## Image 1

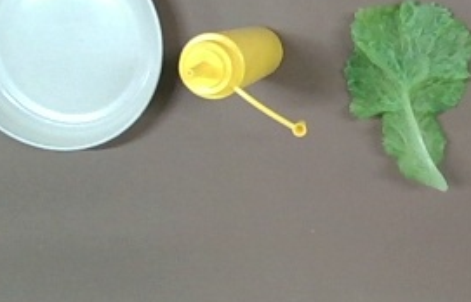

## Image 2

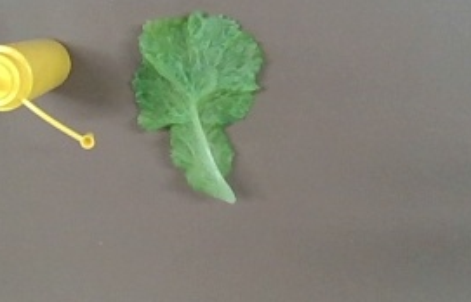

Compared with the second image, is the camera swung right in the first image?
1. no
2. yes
1. no
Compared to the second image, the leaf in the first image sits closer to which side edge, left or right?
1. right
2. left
1. right
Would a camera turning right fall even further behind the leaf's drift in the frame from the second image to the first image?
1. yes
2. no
2. no
